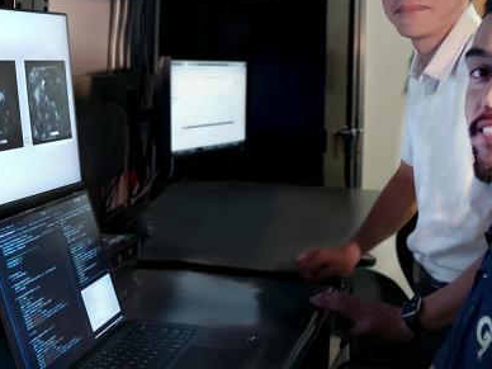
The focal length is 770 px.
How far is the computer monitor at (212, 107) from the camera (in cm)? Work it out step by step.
Edges: (208, 60), (208, 149)
Actual size ≈ 26.6 cm
Size in pixels = 149 - 60 = 89 px
Distance from the camera = focal length × actual size / size in pixels = 770 × 26.6 / 89 = 230.1 cm
